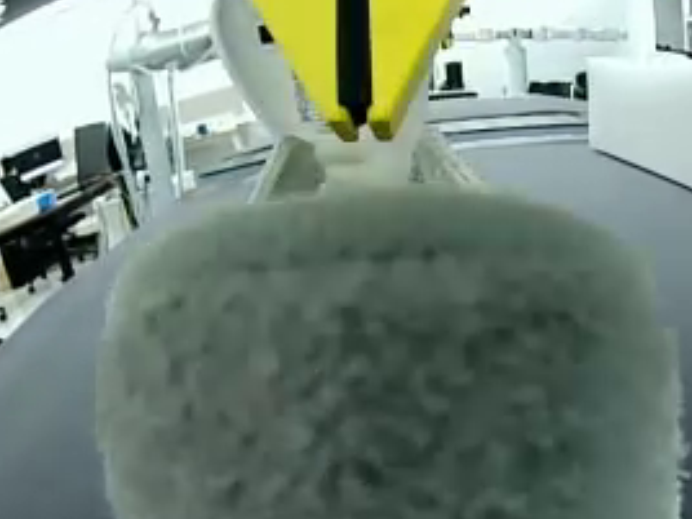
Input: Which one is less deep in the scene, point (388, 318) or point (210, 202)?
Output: point (388, 318)
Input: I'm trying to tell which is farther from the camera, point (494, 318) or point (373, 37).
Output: point (373, 37)
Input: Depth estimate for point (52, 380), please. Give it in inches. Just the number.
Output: 12.5
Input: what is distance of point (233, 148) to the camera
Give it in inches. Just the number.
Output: 171.3
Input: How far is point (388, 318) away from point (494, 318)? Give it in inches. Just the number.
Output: 0.4
